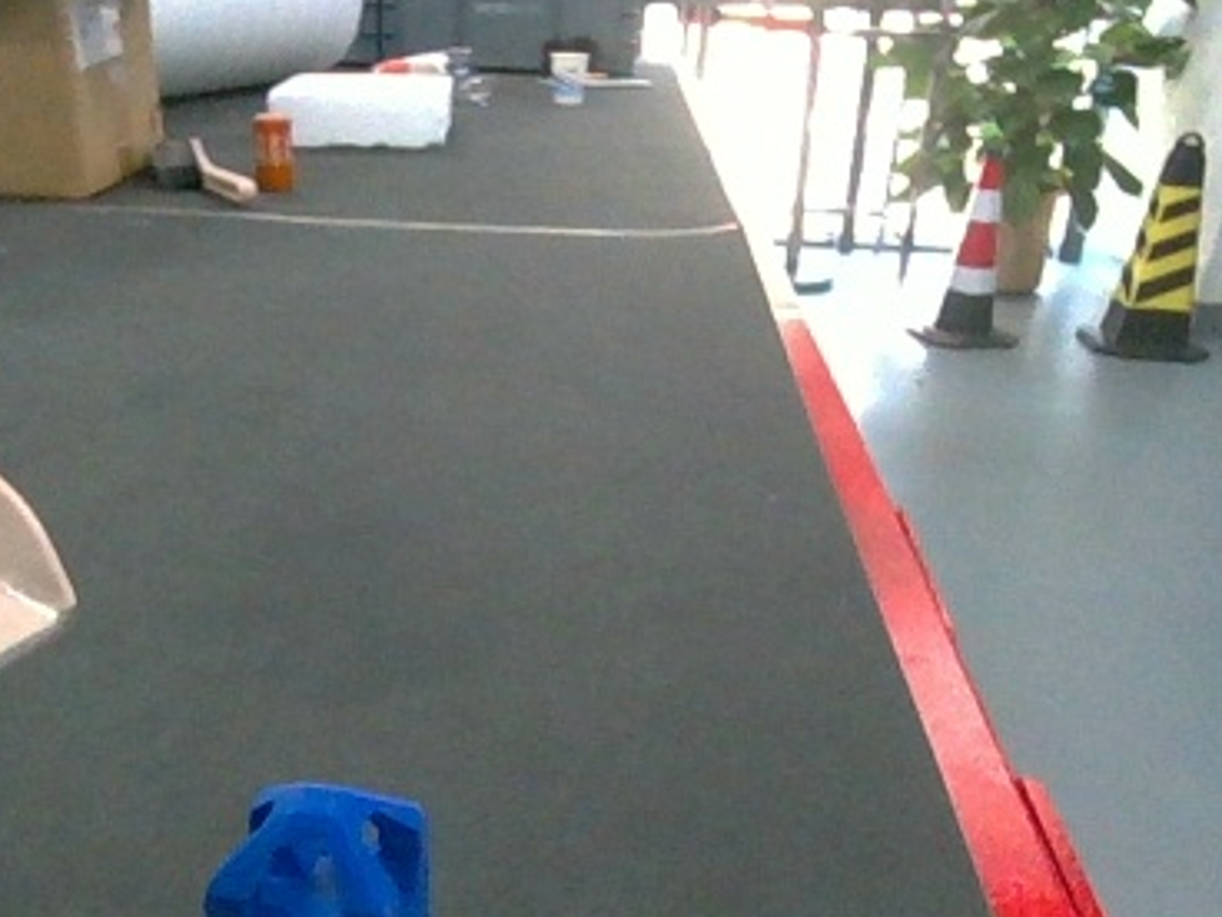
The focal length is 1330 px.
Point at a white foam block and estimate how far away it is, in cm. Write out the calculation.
Position in the image: (340, 111)
Edge pixels: (273, 111), (449, 111)
Span in the image = 449 − 273 = 176 px
True span ≈ 24.4 cm
Distance = focal length × true span ÷ span in the image = 1330 × 24.4 ÷ 176 = 184.4 cm
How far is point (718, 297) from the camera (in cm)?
115.0
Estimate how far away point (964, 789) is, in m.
0.51
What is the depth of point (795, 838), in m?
0.47
